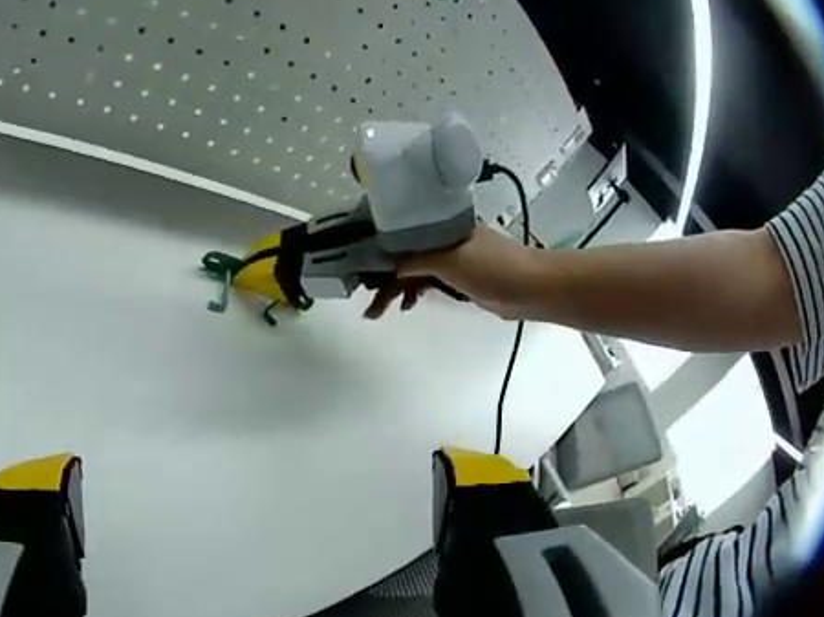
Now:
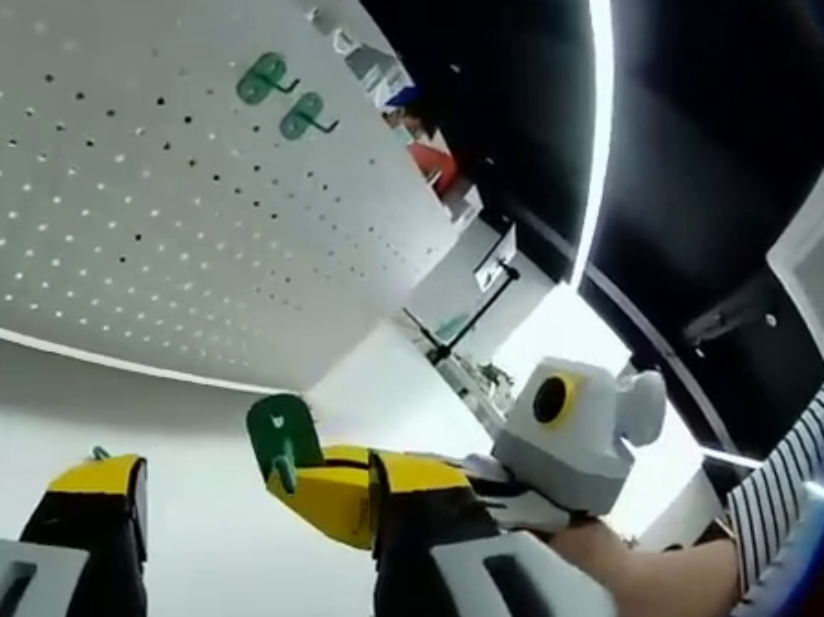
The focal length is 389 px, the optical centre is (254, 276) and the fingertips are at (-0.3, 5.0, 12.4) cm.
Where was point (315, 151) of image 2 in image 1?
[458, 11]
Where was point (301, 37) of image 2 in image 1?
out of view
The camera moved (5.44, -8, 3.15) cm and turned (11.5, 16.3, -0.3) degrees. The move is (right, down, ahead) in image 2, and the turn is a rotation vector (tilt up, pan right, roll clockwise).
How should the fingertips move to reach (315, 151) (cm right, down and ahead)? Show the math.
Match in image 1: (458, 11)
Lens distortion: too large to triangulate
Depth by eye: about 33.1 cm
Right of the camera: about 5.5 cm
Down from the camera: about -11.2 cm
From the fingertips = (right, down, depth) - fingertips = (5.5, -11.2, 33.1) - (-0.3, 5.0, 12.4) = (5.8, -16.2, 20.7) cm
Between the fingers? no
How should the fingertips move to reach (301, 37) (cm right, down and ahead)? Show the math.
Match in image 1: out of view, so can't triangulate
Depth by eye: about 25.4 cm
Right of the camera: about 3.6 cm
Down from the camera: about -18.2 cm
From the fingertips = (right, down, depth) - fingertips = (3.6, -18.2, 25.4) - (-0.3, 5.0, 12.4) = (3.9, -23.2, 13.0) cm
Between the fingers? no
